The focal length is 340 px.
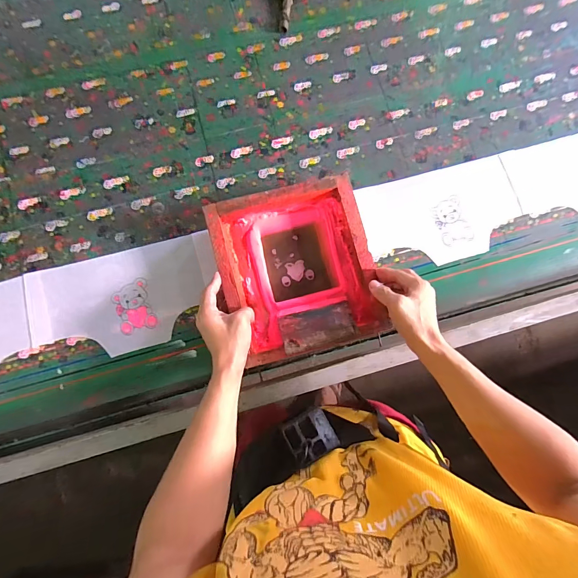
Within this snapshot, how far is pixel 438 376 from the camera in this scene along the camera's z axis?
431mm

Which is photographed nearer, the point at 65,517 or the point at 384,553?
the point at 384,553

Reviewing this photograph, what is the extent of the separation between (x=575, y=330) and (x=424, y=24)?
1381 millimetres

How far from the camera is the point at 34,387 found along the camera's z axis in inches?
21.76

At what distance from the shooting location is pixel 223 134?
0.629m

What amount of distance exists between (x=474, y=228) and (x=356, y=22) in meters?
0.461

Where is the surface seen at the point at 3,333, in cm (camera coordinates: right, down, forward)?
(-46.3, 7.4, 56.3)

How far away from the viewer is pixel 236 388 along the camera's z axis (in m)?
0.466

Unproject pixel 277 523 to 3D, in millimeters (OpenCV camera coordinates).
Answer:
(-10, 216, 302)

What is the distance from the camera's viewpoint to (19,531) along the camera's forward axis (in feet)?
4.728

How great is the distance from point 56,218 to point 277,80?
1.545ft

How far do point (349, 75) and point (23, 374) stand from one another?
0.774 meters

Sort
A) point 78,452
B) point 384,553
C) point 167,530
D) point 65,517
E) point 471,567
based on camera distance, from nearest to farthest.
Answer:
point 471,567, point 384,553, point 167,530, point 78,452, point 65,517

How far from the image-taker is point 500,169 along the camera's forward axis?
0.608 m

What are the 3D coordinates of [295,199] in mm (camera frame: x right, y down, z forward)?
(12, -143, 543)

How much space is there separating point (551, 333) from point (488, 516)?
1.499m

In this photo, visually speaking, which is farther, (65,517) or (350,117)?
(65,517)

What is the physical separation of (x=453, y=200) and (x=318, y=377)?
1.300 feet

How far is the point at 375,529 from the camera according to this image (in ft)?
0.952

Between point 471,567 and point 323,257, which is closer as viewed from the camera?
point 471,567

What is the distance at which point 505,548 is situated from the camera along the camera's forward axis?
0.707 feet

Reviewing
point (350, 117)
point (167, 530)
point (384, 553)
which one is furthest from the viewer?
point (350, 117)

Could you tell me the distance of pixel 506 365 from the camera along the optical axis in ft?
4.824
